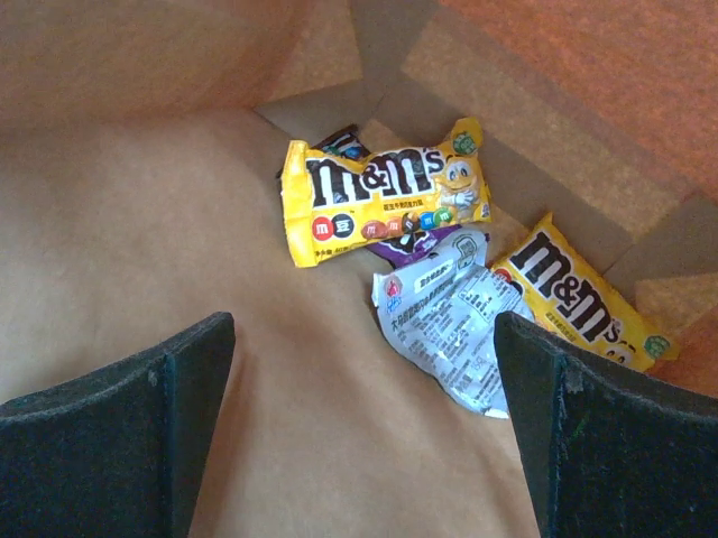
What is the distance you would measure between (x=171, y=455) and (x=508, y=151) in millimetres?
225

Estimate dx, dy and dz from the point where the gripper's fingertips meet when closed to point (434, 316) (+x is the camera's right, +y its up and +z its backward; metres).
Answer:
(0.037, -0.006, -0.082)

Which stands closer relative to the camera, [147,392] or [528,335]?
[147,392]

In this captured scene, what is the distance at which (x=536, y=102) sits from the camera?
0.234 meters

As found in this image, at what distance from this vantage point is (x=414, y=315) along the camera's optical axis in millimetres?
228

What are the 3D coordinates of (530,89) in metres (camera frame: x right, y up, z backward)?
(0.087, 0.099, -0.231)

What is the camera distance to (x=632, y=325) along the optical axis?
0.849ft

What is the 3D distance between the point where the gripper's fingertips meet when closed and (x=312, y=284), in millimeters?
76

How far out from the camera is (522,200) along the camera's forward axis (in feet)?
0.860

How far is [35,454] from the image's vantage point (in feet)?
0.200

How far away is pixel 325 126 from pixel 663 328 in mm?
238

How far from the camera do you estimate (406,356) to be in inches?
8.78

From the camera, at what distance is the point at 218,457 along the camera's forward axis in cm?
13.7

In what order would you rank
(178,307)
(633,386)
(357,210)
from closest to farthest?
(633,386), (178,307), (357,210)

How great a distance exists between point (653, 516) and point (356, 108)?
0.785 ft

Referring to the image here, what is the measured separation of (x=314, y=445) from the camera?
16.0 cm

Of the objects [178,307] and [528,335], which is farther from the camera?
[178,307]

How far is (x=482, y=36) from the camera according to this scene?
0.223 m

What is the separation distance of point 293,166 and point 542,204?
148 millimetres

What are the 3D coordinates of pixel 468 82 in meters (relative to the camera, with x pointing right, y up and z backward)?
(0.055, 0.104, -0.237)

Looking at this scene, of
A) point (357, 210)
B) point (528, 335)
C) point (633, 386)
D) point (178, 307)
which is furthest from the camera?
point (357, 210)

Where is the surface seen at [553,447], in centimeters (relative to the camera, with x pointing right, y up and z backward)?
(4.4, -4.1, -10.3)

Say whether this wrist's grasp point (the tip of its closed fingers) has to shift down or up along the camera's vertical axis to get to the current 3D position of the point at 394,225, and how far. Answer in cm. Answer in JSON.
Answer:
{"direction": "up", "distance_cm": 4.1}

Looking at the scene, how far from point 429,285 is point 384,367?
0.162 feet

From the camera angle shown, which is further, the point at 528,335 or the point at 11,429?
the point at 528,335

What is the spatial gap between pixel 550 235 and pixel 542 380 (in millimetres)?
163

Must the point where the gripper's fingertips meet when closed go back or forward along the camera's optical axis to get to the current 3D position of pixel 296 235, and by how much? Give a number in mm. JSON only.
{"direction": "forward", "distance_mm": 64}
